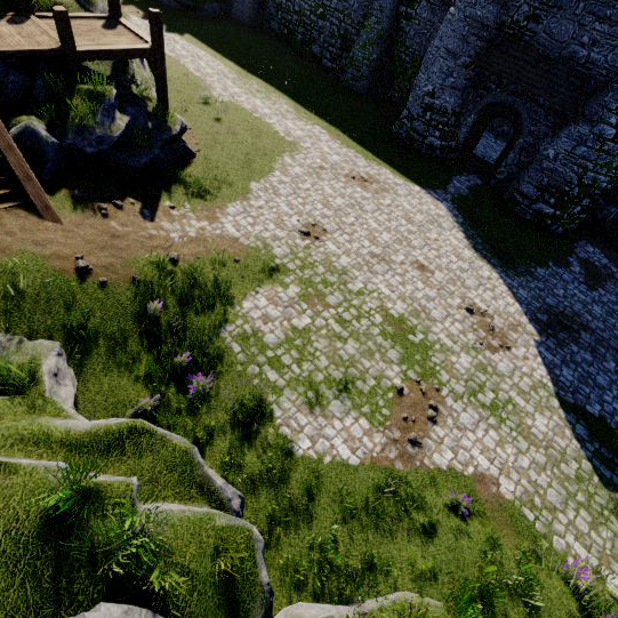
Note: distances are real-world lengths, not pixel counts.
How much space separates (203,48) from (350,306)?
23.7 m

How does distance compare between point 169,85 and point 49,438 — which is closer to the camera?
point 49,438

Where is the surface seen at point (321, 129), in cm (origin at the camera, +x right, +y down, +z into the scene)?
(74, -1031, 2079)

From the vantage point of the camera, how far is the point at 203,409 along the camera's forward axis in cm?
927

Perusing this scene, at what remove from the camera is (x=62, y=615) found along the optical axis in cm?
503

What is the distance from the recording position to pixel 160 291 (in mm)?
10694

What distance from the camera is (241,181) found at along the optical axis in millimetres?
15850

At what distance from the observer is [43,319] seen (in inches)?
339

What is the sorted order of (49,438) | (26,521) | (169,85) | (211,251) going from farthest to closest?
(169,85) > (211,251) > (49,438) > (26,521)

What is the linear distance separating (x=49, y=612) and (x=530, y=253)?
20.2m

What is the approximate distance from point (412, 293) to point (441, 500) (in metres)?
7.11

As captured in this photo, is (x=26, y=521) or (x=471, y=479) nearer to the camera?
(x=26, y=521)

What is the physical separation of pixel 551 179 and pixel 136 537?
22471 mm

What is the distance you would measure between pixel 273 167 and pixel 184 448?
44.9 feet

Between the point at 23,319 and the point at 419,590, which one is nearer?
the point at 419,590

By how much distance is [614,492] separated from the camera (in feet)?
33.4

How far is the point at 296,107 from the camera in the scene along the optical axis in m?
22.1

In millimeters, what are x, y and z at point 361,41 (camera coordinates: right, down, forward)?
(3613, -18303, 24663)

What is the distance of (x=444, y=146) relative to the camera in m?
22.0

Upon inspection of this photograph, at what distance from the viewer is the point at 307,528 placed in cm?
809

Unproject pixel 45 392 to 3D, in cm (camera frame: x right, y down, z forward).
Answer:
(-506, 159, 711)

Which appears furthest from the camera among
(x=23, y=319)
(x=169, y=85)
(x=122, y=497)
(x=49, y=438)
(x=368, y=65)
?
(x=368, y=65)

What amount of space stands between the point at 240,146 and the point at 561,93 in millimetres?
15335
